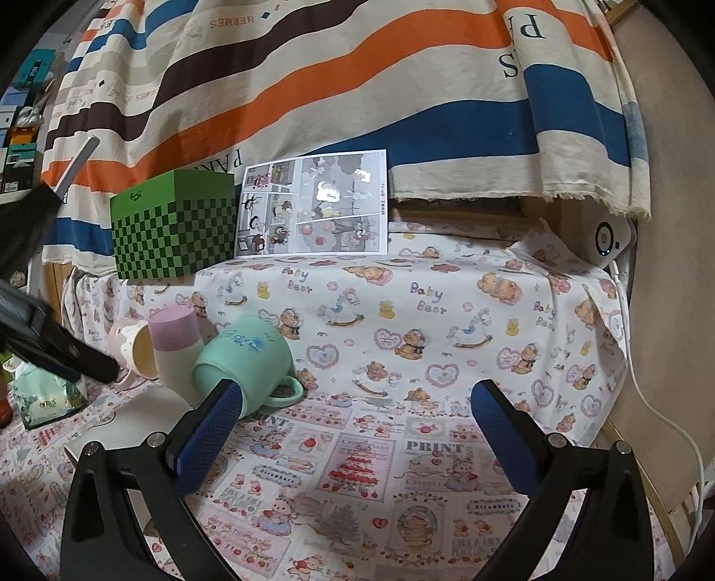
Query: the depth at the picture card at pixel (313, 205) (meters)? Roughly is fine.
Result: 0.37 metres from the camera.
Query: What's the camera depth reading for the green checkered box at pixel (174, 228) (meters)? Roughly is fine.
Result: The camera is 0.27 metres from the green checkered box at pixel (174, 228).
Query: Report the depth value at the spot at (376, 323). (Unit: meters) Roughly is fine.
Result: The camera is 0.28 metres from the spot at (376, 323).
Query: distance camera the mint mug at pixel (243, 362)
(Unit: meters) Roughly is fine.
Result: 0.24 metres.
